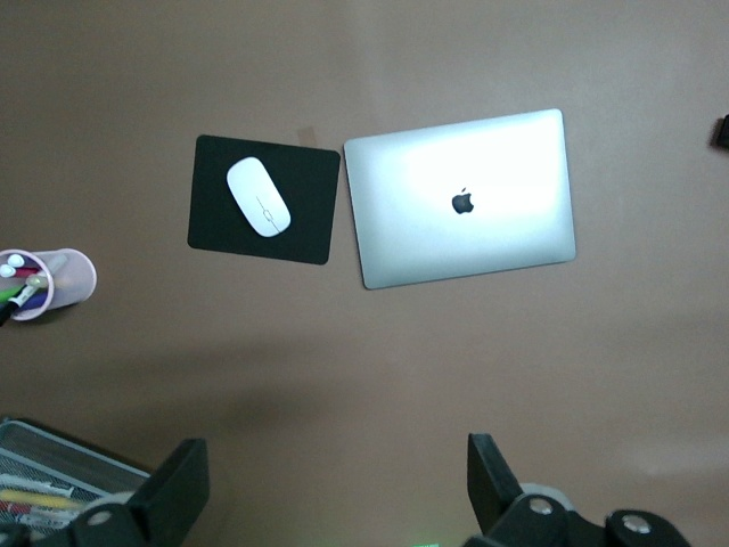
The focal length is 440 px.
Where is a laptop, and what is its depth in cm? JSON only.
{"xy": [457, 199], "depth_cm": 61.6}
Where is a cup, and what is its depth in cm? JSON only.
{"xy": [72, 284], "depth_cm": 60.6}
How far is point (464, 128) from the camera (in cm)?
60.7
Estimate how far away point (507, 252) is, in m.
0.623
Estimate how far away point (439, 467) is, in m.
0.664
